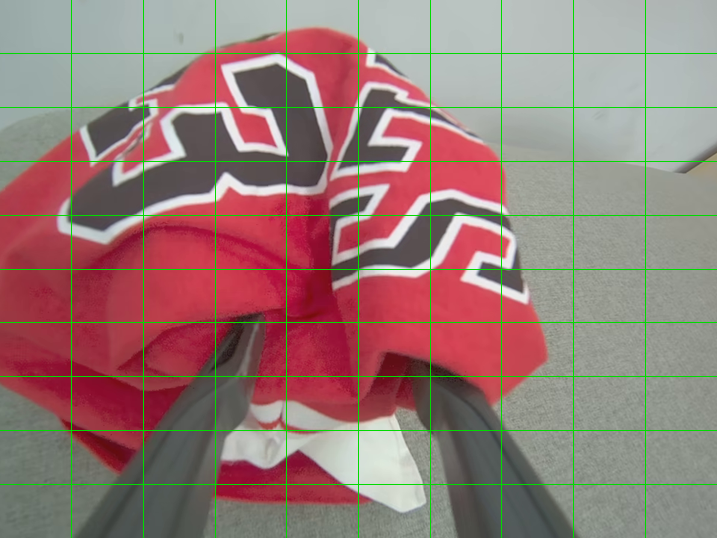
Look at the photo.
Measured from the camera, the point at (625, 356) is 22.4 cm away.
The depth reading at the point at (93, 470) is 13.6 cm.
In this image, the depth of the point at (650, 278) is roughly 27.6 cm.
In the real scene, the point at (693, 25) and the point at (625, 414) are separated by 57.3 cm, point to point.
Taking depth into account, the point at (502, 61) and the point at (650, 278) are 34.5 cm apart.
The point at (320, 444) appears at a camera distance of 13.1 cm.
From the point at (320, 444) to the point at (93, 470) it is 9.6 cm.
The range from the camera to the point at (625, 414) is 20.1 cm.
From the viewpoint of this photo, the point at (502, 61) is 48.9 cm away.
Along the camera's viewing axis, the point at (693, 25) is 49.4 cm out.
